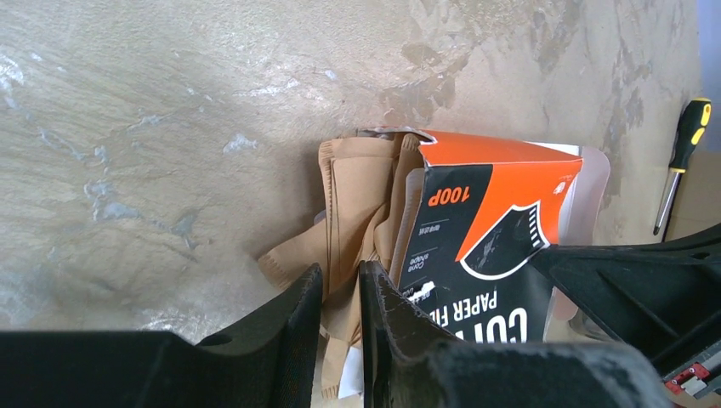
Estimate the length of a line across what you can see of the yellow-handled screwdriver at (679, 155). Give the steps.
Physical size ≈ 17.6 cm
Edges: (656, 218), (702, 98)
Apparent size = √((702 - 656)² + (218 - 98)²) = 129 px
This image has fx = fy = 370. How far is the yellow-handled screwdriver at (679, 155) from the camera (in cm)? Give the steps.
Depth = focal length · physical size / apparent size = 370 · 17.6 / 129 = 50.5 cm
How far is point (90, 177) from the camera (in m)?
0.117
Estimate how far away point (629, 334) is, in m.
0.203
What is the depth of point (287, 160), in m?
0.158
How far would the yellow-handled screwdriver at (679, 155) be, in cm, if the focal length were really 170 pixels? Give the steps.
Depth = focal length · physical size / apparent size = 170 · 17.6 / 129 = 23.2 cm
